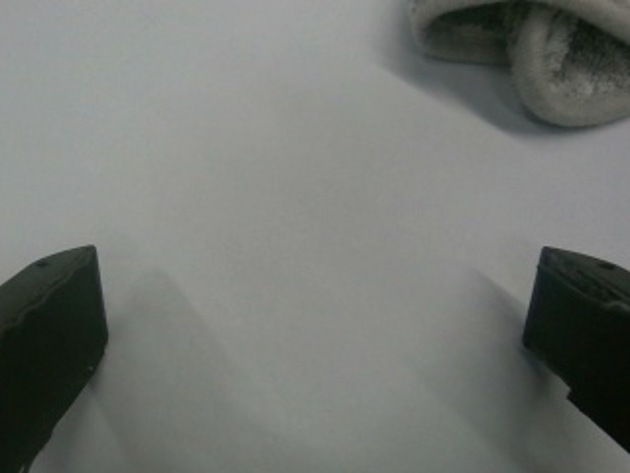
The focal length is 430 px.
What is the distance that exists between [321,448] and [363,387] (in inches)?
0.59

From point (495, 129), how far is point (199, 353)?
0.102 metres

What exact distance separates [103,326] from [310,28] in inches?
4.45

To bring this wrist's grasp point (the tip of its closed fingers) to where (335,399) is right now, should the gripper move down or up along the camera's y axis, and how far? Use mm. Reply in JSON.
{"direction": "down", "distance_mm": 28}

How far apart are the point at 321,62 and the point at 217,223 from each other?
0.065 meters

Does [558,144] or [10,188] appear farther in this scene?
[558,144]

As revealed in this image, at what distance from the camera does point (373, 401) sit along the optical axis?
91 millimetres

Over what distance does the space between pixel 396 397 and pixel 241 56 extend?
109 mm

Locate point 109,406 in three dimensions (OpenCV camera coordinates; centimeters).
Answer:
(-4.3, 3.6, 8.6)

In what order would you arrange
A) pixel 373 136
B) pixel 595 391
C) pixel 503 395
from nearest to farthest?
pixel 595 391, pixel 503 395, pixel 373 136

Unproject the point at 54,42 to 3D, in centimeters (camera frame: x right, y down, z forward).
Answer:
(-8.6, -6.4, 13.2)

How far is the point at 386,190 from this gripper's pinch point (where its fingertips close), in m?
0.028

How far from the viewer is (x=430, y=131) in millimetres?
126

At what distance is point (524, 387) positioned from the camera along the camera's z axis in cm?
9.6

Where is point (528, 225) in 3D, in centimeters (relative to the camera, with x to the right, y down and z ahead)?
(5.4, -0.3, 11.4)

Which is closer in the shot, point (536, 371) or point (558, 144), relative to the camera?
point (536, 371)

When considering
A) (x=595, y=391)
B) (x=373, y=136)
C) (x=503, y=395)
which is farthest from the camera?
(x=373, y=136)

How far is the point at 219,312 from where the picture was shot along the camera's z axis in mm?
97

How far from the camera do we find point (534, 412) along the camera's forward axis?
94 millimetres

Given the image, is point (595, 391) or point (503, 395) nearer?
point (595, 391)

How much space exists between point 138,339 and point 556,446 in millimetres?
85

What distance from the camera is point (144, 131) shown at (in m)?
0.118

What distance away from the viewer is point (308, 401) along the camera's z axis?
9.0 cm

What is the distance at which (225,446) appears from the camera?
85mm

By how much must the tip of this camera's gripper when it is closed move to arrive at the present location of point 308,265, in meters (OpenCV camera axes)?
(0.000, 0.000, -0.009)

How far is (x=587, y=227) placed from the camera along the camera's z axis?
115 mm

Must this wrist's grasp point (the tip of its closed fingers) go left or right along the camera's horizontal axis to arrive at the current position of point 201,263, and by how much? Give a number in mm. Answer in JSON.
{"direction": "left", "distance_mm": 26}
